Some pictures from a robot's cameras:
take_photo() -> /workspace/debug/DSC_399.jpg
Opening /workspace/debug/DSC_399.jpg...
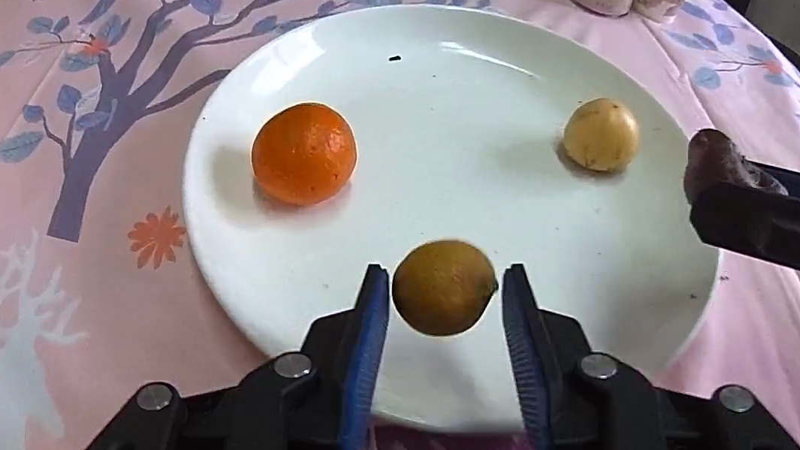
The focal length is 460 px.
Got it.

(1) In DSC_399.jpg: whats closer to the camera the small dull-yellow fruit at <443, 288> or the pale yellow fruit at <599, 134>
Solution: The small dull-yellow fruit.
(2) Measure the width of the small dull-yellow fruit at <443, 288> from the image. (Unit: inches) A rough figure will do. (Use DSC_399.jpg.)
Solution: 1 in.
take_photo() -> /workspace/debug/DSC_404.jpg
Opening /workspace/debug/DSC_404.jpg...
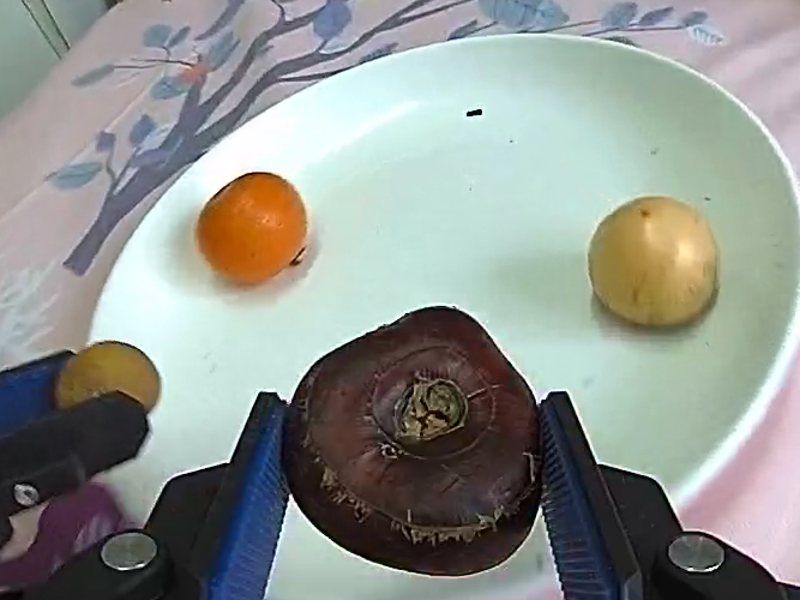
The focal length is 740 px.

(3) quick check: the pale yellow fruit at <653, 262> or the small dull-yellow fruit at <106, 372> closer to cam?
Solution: The small dull-yellow fruit.
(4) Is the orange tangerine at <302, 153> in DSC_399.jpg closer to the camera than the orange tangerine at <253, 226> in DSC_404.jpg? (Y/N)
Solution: Y.
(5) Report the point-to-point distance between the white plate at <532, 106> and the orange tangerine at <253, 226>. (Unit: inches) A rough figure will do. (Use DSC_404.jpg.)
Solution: 5 in.
